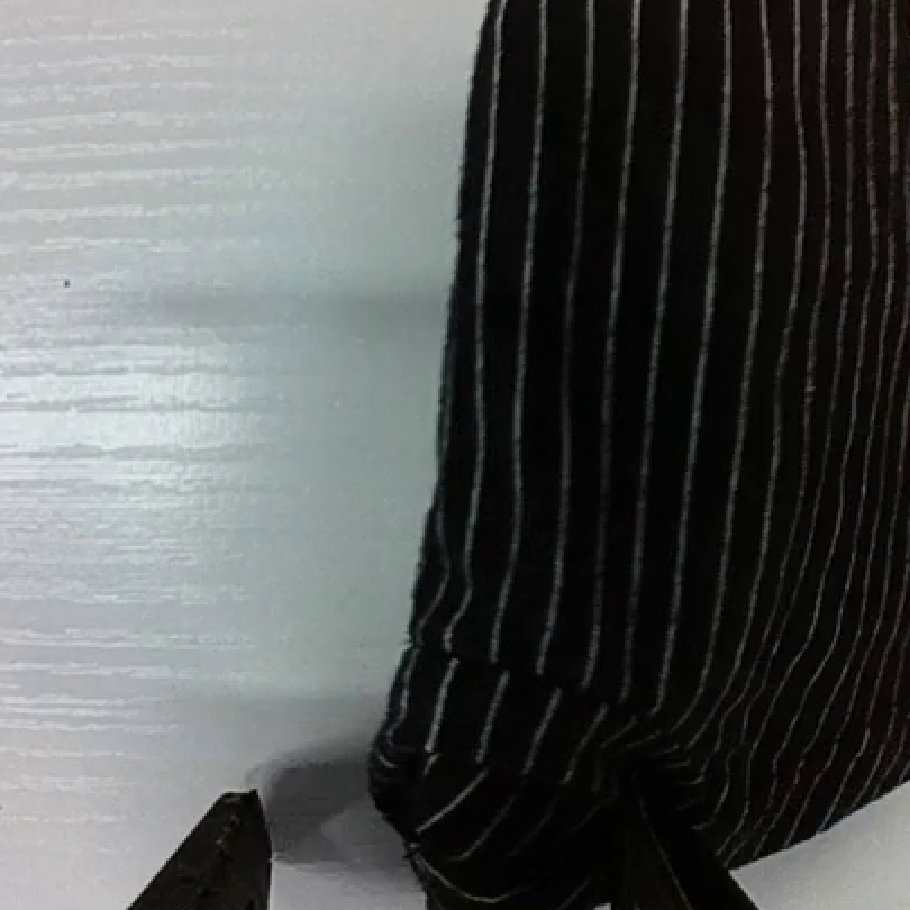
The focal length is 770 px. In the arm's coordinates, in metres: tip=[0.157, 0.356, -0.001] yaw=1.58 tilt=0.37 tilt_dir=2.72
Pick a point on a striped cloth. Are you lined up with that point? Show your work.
Striped cloth: at (807, 437)
Spot straight below the gripper: (435, 831)
Gap right in the image ≈ 0.052 m
Gap up in the image ≈ 0.051 m
Image right, in the arm's axes = (cos(yaw), sin(yaw)) = (cos(1.58), sin(1.58)) = (-0.009, 1.000)
Image up, in the arm's axes = (-sin(yaw), cos(yaw)) = (-1.000, -0.009)
Move = gap right * image right + gap up * image up = 0.052 * (-0.009, 1.000) + 0.051 * (-1.000, -0.009) = (-0.051, 0.052) m
New position = tip + move = (0.157, 0.356) + (-0.051, 0.052) = (0.106, 0.408) m
Distance to move = sqrt((-0.051)^2 + 0.052^2) = 0.073 m
Lined up (within 0.02 m)? 0.073 >= 0.02, so no
